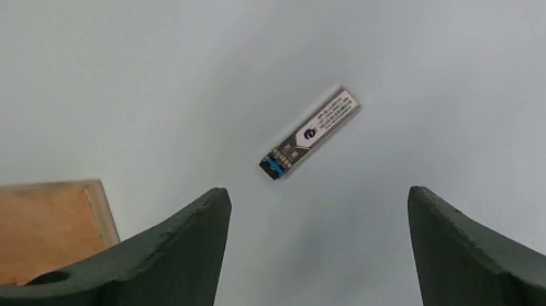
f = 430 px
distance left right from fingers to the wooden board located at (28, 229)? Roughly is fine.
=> left 17 cm
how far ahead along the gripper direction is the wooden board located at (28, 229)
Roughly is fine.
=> 4 cm
